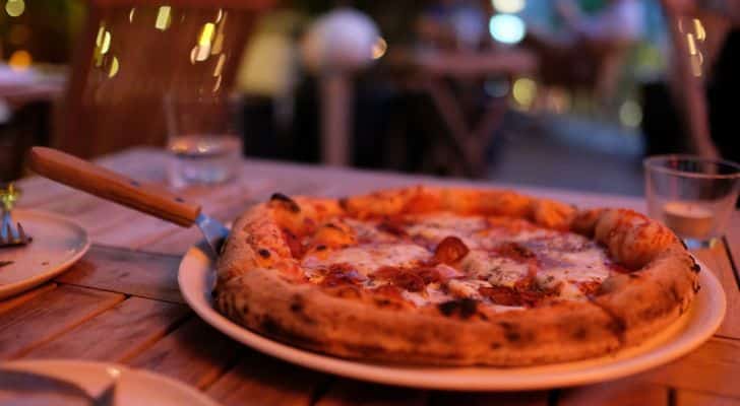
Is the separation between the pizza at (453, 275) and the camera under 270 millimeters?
Nope.
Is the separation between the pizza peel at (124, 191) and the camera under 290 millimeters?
Nope.
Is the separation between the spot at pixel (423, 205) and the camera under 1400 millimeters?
Yep.
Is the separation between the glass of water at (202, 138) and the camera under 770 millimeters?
Nope.
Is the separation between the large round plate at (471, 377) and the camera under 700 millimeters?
Yep.
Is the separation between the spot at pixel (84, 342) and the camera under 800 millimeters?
Yep.
